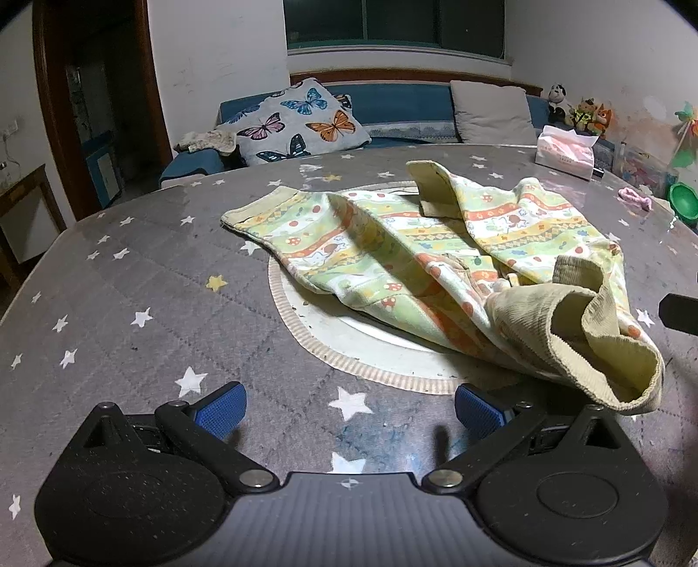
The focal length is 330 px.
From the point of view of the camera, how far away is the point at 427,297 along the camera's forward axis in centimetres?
22.7

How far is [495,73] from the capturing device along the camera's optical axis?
214.5 centimetres

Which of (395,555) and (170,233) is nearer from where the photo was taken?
(395,555)

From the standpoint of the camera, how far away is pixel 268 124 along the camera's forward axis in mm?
1314

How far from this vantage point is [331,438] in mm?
167

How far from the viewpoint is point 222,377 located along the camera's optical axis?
0.649ft

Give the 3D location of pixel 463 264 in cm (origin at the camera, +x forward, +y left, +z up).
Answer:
(26.7, -9.6, 3.6)

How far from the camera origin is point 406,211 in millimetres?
350

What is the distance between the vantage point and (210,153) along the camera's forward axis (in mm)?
1148

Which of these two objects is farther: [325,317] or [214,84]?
[214,84]

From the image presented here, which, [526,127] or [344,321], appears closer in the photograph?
[344,321]

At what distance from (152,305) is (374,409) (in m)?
0.217

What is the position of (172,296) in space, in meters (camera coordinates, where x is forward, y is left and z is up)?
(0.262, 0.161, 0.009)

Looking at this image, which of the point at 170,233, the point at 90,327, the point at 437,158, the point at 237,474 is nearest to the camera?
the point at 237,474

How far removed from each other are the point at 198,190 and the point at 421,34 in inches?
107.47

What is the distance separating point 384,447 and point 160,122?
6.836 feet

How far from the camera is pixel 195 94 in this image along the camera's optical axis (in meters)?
1.423

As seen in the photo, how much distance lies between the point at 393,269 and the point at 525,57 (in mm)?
3134

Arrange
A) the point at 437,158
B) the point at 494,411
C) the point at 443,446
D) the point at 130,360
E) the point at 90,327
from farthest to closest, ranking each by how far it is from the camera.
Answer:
the point at 437,158 → the point at 90,327 → the point at 130,360 → the point at 443,446 → the point at 494,411

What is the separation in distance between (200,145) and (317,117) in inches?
22.29

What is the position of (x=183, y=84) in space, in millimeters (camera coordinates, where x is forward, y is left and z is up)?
(1360, 963, 1272)

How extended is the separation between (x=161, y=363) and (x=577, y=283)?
0.936 feet

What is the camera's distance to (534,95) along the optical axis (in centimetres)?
201.2
